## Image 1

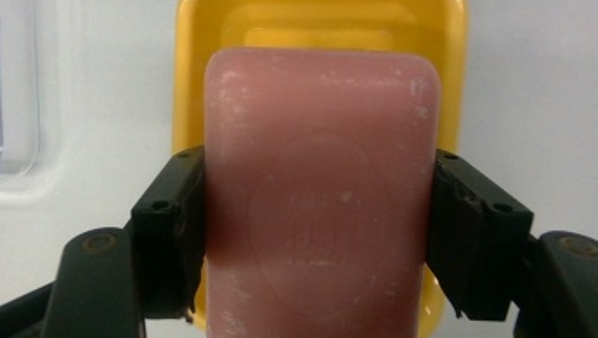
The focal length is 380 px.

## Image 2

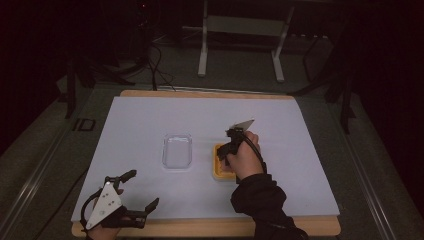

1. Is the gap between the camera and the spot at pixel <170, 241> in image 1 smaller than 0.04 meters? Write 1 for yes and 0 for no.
0
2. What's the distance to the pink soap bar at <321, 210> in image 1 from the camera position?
~0.074 meters.
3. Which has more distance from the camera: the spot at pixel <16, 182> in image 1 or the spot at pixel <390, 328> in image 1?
The spot at pixel <16, 182> in image 1.
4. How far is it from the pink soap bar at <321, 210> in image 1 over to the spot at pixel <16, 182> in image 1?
~0.171 meters.
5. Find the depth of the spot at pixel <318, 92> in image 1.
~0.069 meters.
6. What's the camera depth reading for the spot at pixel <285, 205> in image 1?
~0.074 meters.
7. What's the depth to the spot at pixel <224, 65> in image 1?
~0.071 meters.
